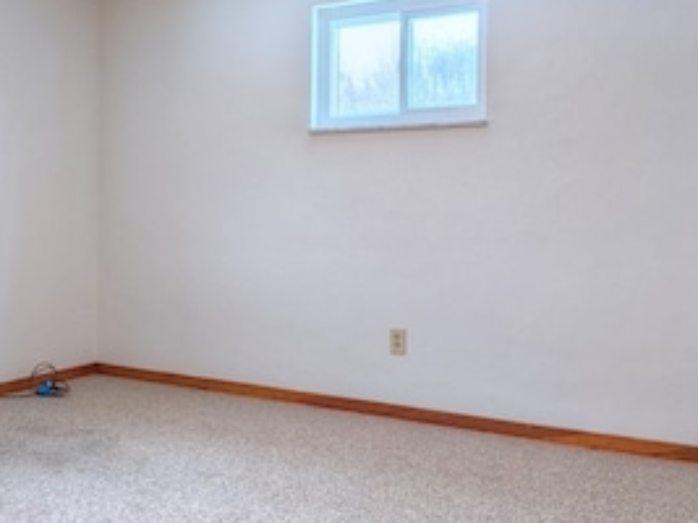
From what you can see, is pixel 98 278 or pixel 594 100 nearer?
pixel 594 100

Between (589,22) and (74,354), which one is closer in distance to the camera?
(589,22)

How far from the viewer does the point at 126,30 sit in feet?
15.0

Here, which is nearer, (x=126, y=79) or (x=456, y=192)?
(x=456, y=192)

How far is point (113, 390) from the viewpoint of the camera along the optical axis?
427cm

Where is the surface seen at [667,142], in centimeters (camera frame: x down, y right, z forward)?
(-48, 128, 331)

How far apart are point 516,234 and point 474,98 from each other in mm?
666

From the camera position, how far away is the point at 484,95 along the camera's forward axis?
365 centimetres

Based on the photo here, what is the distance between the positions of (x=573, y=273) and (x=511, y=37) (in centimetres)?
108

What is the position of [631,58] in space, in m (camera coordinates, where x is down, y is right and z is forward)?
(-0.84, 1.15, 3.35)

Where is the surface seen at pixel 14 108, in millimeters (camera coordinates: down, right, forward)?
(-831, -1820, 4141)

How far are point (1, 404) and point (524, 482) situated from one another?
102 inches

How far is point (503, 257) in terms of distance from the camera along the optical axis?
3.63 meters

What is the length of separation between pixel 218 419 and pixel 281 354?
23.0 inches

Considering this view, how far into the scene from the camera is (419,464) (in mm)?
3134

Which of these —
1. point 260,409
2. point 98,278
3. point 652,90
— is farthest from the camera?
point 98,278

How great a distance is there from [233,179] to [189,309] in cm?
80

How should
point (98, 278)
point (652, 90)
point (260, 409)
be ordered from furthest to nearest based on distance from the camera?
1. point (98, 278)
2. point (260, 409)
3. point (652, 90)

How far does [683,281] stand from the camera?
331cm

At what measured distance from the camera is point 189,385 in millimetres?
4422

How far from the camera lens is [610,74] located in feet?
11.1

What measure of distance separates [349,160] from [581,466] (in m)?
1.78
